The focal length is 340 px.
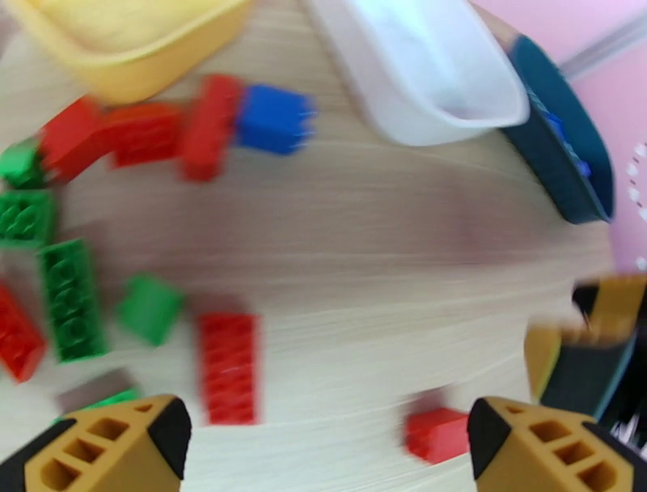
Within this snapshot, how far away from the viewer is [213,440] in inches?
6.79

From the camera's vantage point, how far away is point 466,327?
25.2 cm

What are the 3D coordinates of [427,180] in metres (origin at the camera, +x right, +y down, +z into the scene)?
(0.082, -0.059, 0.263)

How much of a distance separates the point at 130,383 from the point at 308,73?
25.3 centimetres

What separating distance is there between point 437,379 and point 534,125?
26.0 centimetres

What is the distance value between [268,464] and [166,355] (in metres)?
0.093

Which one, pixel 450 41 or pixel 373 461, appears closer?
pixel 373 461

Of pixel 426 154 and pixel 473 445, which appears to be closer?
pixel 473 445

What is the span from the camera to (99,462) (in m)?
0.049

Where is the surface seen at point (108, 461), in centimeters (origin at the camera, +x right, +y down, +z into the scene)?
(-4.7, 4.5, 5.0)

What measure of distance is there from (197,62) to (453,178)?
0.226 metres

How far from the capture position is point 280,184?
217mm

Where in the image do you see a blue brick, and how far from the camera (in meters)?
(275, 120), 0.189 meters

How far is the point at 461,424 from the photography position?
19.9cm

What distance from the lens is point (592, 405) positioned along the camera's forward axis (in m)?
0.095

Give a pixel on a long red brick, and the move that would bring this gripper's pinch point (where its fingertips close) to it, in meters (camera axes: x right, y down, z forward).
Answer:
(229, 369), offset (-0.054, 0.013, 0.077)

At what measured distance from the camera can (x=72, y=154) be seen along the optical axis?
0.146 m

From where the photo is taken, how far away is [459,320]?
0.824 ft

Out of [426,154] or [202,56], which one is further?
[426,154]
